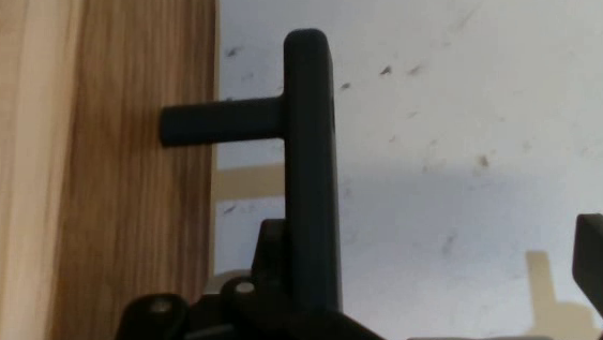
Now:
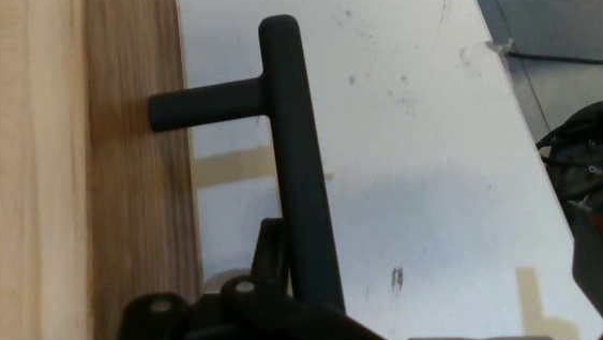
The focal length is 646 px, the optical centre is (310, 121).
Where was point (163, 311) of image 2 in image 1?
on the gripper
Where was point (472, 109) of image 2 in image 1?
out of view
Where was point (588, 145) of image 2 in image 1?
out of view
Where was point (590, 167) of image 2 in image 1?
out of view
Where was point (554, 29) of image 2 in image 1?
out of view
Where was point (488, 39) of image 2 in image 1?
out of view
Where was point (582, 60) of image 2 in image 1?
out of view
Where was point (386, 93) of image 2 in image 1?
out of view
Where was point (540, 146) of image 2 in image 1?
out of view
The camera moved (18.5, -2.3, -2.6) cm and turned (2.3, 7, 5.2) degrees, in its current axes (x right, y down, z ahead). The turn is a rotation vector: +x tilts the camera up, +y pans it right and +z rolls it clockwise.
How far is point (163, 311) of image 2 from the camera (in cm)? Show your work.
In image 1: it moves with the camera, so can't triangulate
Depth ≈ 12.1 cm
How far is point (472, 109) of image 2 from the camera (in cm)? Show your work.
In image 1: out of view, so can't triangulate
Depth ≈ 27.8 cm
